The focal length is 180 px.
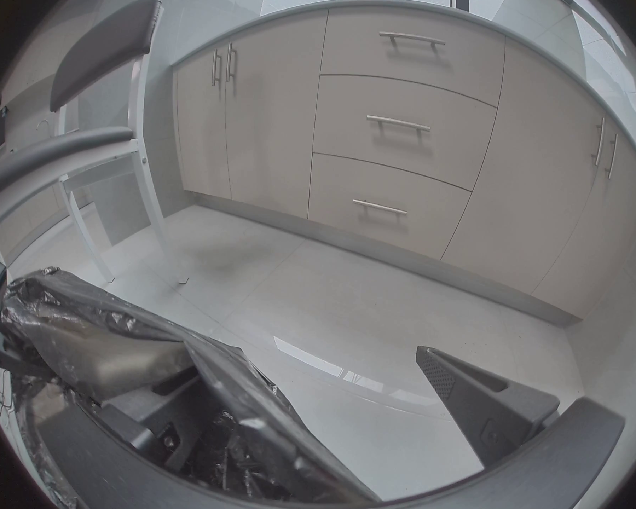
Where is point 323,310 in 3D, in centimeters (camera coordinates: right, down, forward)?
(1.5, 14.4, 46.5)

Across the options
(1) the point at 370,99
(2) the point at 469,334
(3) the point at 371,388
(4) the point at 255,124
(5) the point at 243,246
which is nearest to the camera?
(3) the point at 371,388

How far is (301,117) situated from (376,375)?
2.233 feet

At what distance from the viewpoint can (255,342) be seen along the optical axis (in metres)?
0.374

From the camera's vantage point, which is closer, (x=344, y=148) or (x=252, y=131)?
(x=344, y=148)

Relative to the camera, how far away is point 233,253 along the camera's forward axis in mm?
626

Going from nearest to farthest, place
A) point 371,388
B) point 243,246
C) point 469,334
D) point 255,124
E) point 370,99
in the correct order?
point 371,388 < point 370,99 < point 469,334 < point 255,124 < point 243,246

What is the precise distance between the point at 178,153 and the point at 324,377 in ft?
3.734

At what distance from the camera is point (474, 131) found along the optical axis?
289 mm

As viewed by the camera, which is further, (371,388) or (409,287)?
(409,287)

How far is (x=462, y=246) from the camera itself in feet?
1.435

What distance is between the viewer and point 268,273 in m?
0.560

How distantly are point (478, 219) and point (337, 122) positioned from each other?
45.6 centimetres

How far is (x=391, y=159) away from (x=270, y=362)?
555 millimetres

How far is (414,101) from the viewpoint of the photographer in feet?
1.045

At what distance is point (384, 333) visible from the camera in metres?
0.412

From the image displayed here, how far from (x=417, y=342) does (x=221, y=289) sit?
1.797 ft

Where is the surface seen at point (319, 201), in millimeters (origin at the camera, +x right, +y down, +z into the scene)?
(5, -168, 574)

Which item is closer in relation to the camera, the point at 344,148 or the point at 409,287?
the point at 344,148

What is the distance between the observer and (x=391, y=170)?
434 mm

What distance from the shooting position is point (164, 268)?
526 millimetres

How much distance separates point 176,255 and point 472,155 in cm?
82.1

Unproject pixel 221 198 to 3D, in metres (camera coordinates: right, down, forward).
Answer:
(-0.492, -0.285, 0.855)
